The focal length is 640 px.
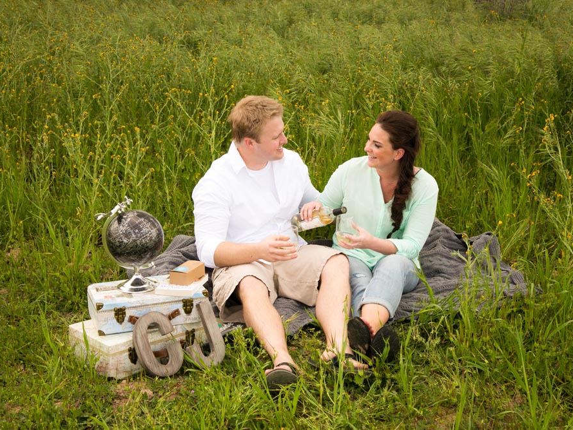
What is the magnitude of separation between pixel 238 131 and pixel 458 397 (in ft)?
5.84

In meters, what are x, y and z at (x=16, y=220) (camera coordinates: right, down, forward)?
(-1.88, 0.04, 4.47)

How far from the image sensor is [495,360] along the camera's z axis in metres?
3.00

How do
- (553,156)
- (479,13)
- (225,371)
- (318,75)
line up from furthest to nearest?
(479,13)
(318,75)
(553,156)
(225,371)

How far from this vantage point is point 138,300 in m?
3.09

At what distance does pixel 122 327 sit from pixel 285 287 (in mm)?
990

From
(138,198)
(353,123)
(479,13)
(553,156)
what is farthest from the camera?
(479,13)

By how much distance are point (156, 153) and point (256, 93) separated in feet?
4.54

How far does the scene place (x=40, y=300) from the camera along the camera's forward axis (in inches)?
147

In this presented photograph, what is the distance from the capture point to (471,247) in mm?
3177

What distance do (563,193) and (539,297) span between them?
136 cm

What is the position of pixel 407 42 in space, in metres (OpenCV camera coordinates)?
(1.39, -1.97, 7.32)

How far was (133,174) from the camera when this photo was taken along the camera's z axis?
4.42m

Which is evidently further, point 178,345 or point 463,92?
point 463,92

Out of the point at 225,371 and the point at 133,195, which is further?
the point at 133,195

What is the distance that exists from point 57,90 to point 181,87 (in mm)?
1091

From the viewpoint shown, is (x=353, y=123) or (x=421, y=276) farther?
(x=353, y=123)

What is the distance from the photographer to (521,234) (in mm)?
3993

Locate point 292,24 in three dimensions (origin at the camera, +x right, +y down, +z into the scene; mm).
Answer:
(86, -2812, 9468)

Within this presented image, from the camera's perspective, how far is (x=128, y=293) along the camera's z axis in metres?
3.15

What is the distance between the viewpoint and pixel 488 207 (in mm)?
4548

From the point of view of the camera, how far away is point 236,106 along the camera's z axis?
362cm

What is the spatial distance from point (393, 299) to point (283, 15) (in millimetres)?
7437
